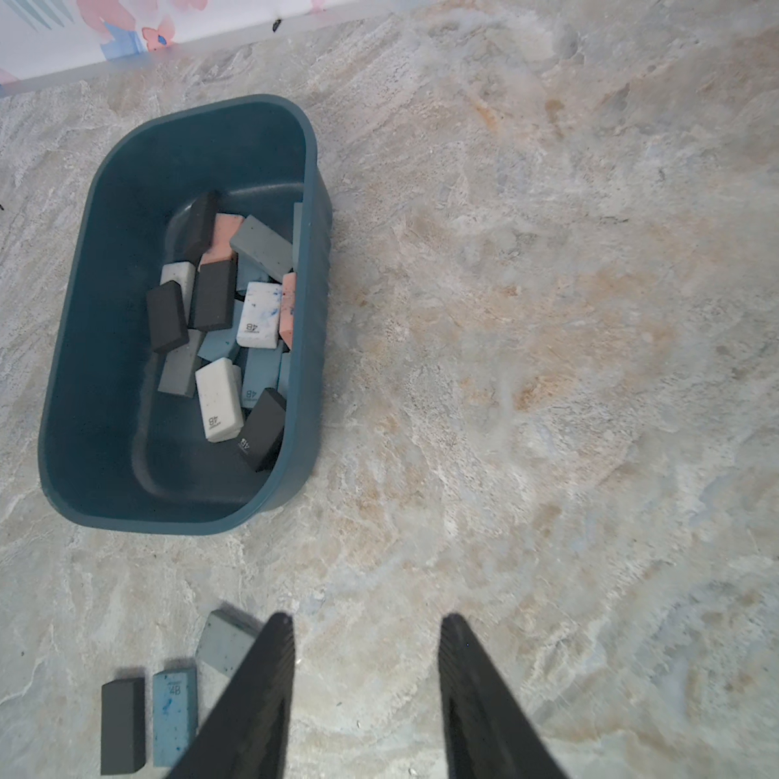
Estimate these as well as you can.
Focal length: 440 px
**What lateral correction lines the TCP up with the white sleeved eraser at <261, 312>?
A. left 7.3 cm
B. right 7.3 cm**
A

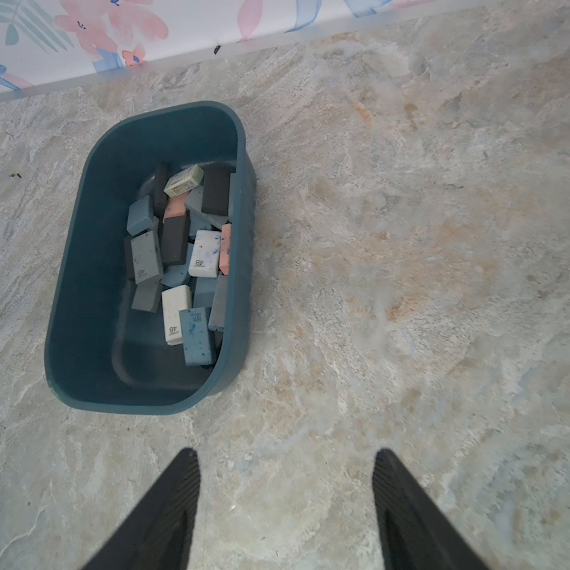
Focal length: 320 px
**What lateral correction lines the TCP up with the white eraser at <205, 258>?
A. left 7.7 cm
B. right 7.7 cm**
A

